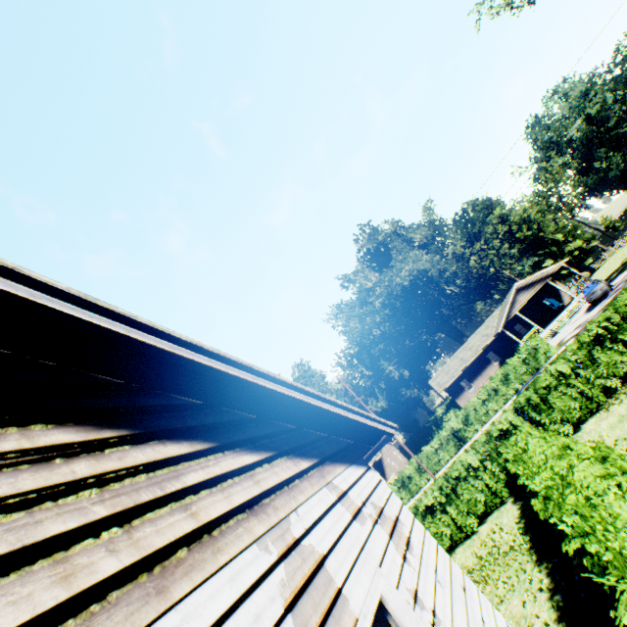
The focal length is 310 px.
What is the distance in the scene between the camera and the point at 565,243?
56.6 m

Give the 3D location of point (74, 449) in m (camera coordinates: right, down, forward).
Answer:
(-1.54, 0.87, 2.02)

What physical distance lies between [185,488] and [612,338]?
15.6 metres

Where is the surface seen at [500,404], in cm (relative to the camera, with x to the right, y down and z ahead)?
(1613, 783, 2709)

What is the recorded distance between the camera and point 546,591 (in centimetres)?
649

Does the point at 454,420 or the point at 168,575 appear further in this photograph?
the point at 454,420

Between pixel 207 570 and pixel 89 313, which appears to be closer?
pixel 207 570

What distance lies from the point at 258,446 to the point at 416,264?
186 ft

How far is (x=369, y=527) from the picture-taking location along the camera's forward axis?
3.80 meters

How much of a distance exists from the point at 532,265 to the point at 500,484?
196ft

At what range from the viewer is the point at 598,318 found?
12250 mm

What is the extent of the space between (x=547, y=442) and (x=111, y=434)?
9.28 metres

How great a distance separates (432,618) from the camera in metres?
3.22

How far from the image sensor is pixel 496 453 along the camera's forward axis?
1261 centimetres

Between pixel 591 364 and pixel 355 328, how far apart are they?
4704cm

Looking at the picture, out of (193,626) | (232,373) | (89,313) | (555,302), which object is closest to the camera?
(193,626)

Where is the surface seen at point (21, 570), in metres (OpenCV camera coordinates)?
(-1.31, 1.15, 1.40)

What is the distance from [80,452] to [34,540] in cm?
57

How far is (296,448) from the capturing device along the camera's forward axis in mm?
4102

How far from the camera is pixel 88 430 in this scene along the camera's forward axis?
219 centimetres

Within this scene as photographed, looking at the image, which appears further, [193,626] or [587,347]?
[587,347]

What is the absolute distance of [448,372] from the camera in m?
44.3

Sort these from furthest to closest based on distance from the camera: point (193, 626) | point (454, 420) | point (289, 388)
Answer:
point (454, 420)
point (289, 388)
point (193, 626)
